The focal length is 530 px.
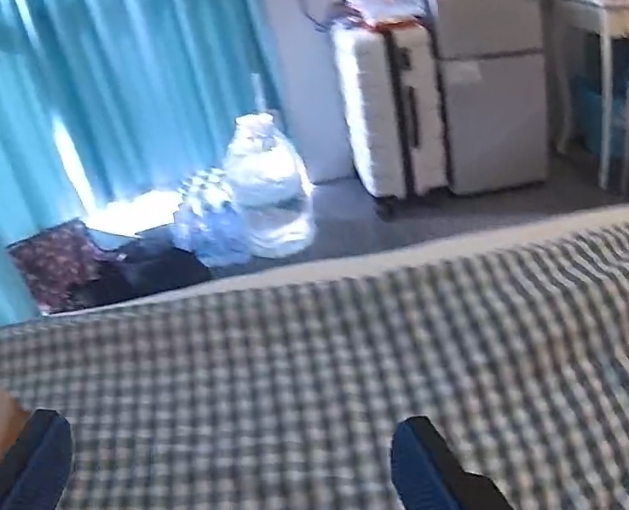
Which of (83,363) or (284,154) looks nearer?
(83,363)

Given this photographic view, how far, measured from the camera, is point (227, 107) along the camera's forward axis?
2.04 meters

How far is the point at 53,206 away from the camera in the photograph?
183.7cm

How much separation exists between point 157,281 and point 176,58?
922 mm

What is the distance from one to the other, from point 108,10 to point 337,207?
1.17 meters

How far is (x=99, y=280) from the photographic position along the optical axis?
5.120 feet

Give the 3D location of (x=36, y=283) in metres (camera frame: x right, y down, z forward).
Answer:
(-0.897, 0.086, 1.534)

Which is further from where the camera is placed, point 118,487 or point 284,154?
point 284,154

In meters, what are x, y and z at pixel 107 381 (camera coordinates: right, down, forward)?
(-0.195, 0.122, 0.464)

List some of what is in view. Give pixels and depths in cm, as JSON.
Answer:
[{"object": "small fridge", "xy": [487, 85], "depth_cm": 163.2}, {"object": "checked bedspread", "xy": [320, 392], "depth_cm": 43.2}, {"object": "checked cover", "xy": [404, 392], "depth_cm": 42.0}]

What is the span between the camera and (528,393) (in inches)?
15.51

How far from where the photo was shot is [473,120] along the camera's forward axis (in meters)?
1.69

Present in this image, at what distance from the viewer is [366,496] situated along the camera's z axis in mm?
346

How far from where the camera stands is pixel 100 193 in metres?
2.12

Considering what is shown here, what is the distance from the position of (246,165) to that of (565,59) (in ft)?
4.52

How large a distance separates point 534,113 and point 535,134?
8.0cm

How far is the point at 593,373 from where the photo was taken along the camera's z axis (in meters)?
0.39

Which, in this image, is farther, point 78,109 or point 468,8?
point 78,109
